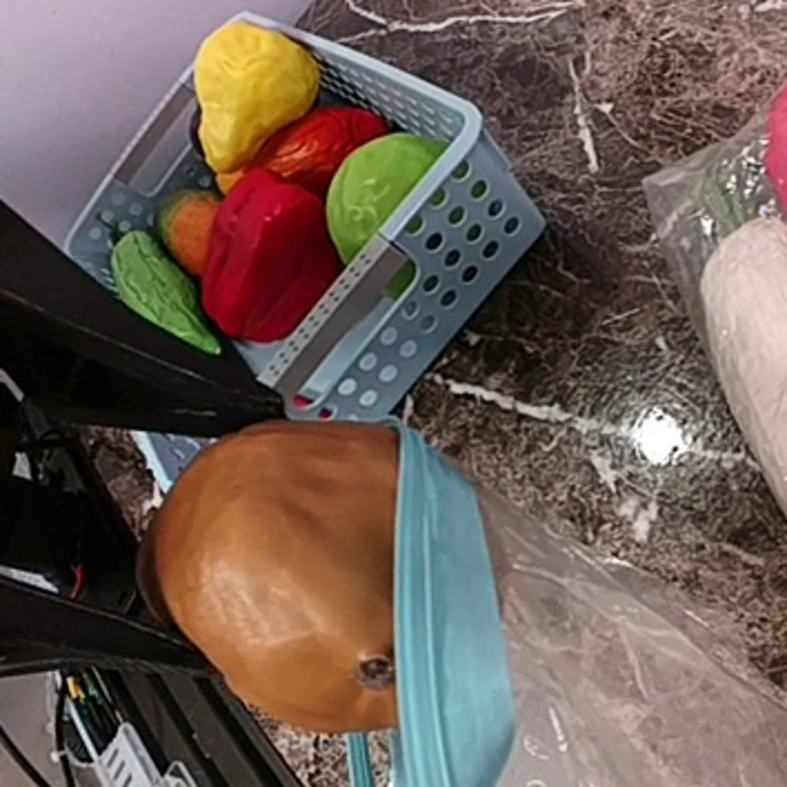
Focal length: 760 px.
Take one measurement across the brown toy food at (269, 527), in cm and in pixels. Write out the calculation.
Physical size ~ 4.9 cm
Edge pixels: (269, 423), (269, 714)
Apparent size = 714 - 423 = 291 px
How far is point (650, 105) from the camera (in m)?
0.336
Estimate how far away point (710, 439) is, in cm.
27.8
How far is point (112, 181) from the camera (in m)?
0.472
